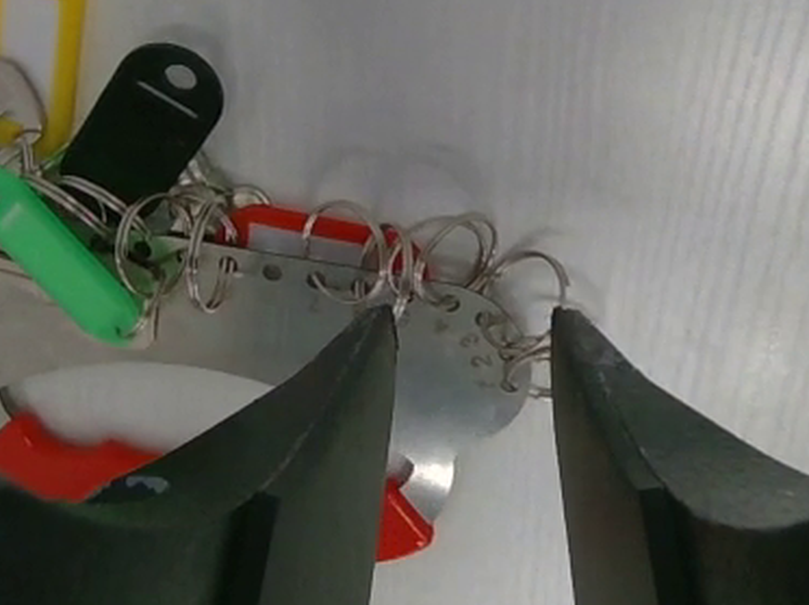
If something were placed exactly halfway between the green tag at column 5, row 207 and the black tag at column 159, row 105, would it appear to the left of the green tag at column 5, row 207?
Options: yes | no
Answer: no
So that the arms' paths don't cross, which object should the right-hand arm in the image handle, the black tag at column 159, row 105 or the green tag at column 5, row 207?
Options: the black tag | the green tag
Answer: the black tag
